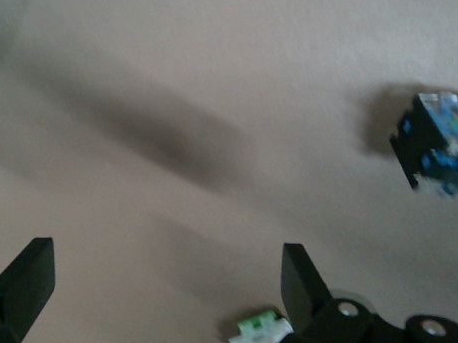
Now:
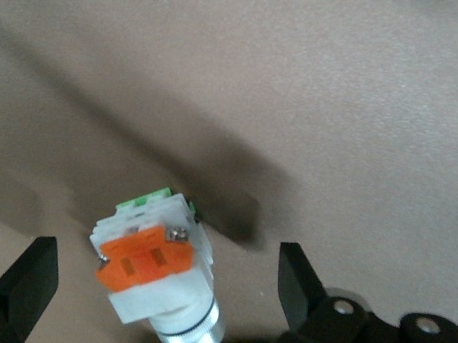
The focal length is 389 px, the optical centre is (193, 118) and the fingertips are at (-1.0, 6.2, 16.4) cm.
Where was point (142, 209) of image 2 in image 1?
[261, 331]
